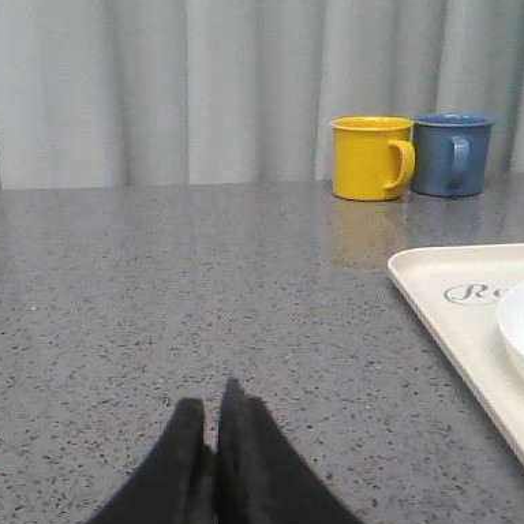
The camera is 0.159 meters above the table.
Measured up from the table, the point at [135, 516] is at 0.106 meters.
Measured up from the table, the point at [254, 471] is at 0.103 meters.
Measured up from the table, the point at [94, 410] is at 0.000 meters.
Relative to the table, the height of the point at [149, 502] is 0.105 meters.
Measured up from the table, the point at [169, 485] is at 0.104 meters.
